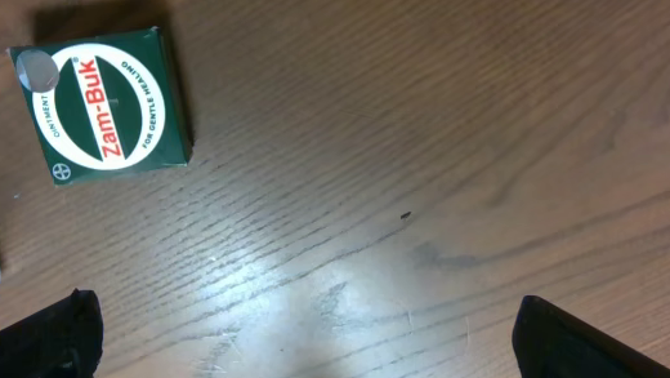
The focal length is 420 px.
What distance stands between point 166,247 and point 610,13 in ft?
0.900

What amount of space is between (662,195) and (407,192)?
0.173 m

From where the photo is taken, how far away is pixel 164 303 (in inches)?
9.65

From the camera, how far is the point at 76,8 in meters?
0.180

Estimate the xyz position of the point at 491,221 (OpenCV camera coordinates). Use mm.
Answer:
(96, 20, 266)

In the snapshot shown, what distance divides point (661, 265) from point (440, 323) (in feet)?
0.529

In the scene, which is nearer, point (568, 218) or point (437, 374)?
point (568, 218)

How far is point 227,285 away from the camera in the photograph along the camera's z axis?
0.814 ft

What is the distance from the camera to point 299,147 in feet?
0.738

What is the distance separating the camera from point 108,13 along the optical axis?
184 mm

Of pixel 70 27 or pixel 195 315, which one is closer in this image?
pixel 70 27

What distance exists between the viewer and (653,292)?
0.314 meters

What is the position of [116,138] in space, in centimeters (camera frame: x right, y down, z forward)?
(-9.7, -2.2, 17.8)

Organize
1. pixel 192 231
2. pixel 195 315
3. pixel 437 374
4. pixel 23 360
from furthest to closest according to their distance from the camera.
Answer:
pixel 437 374, pixel 195 315, pixel 192 231, pixel 23 360

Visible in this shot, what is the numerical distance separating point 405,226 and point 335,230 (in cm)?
4.2

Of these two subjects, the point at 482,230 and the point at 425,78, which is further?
the point at 482,230

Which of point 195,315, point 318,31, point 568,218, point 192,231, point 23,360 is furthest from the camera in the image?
point 568,218

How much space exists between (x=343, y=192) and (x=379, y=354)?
12.3cm

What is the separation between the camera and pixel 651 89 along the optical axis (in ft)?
0.828

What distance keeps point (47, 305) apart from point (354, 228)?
0.184 meters

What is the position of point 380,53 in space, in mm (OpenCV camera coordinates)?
(23, -70, 214)

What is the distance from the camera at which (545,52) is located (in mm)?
231

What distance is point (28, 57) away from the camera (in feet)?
0.526
